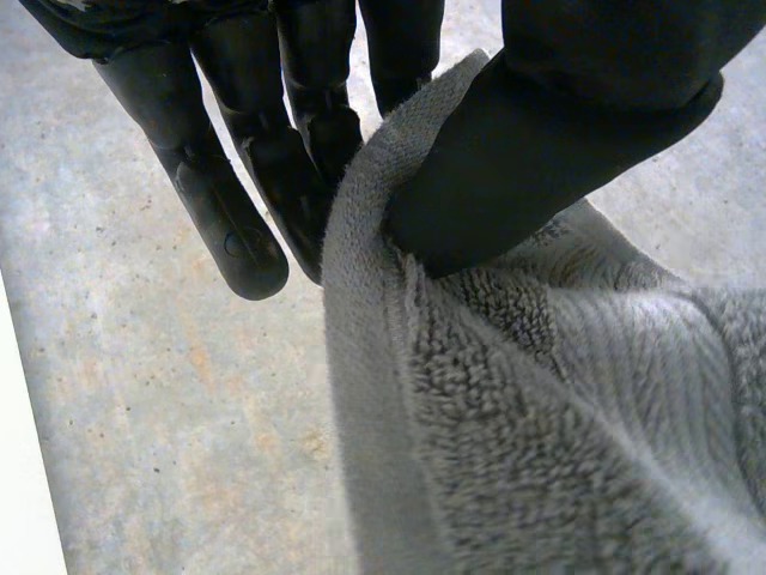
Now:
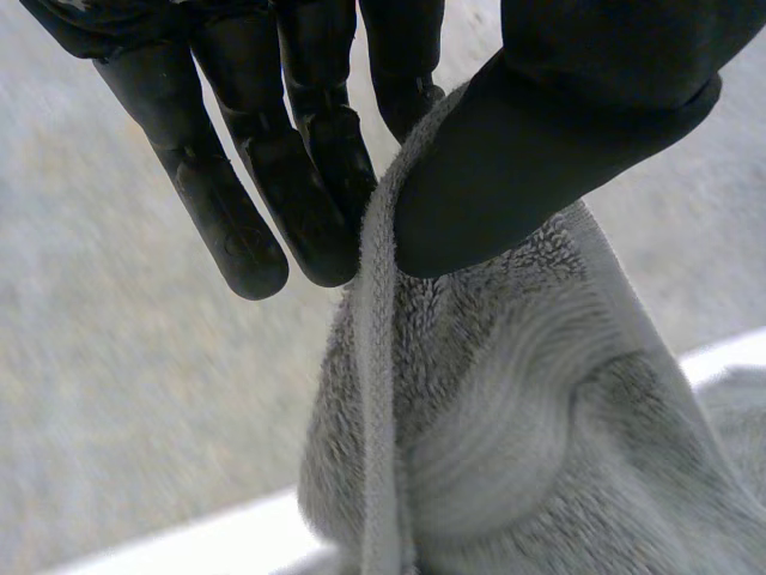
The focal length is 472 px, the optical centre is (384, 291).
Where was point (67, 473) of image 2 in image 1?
out of view
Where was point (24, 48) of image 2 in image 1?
[176, 402]
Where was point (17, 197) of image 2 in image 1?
[190, 531]
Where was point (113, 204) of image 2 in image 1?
[261, 513]
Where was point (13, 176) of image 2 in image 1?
[184, 513]
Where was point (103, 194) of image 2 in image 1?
[252, 507]
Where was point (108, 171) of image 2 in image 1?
[252, 485]
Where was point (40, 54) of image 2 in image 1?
[187, 402]
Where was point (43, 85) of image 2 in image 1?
[193, 427]
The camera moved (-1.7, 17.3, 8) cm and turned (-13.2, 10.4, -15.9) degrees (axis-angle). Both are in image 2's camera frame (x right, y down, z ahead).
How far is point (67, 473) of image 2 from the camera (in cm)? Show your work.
In image 1: out of view, so can't triangulate
Depth ~ 47.5 cm
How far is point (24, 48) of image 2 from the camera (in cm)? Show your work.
In image 1: (176, 402)
Lens distortion: small
With the camera's turn undone = (176, 402) rotated by (13.2, -10.4, 15.9) degrees = (58, 219)
Shift in y = 219 - 48 = 171 px
Pixels from centre = 219 - 291 = -72 px
Depth = (focal length * move down - pixels from centre * move ahead) / shift = (472 * 17.3 - (-72) * 8) / 171 = (8165.6 - (-576)) / 171 = 8741.6 / 171 = 51.1 cm
